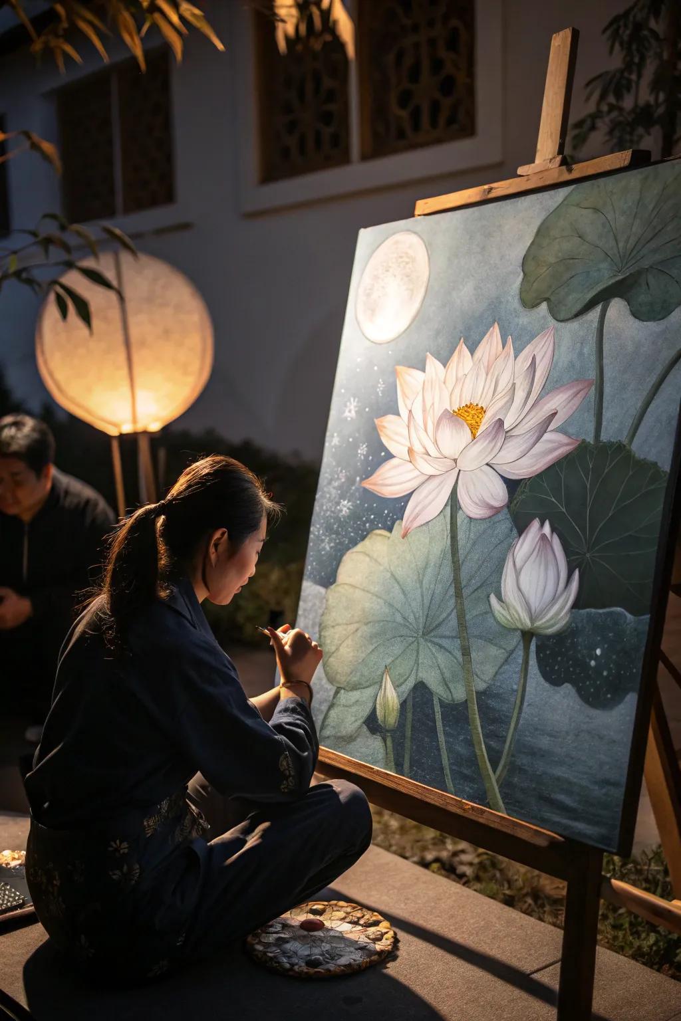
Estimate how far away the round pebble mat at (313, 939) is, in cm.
213.9
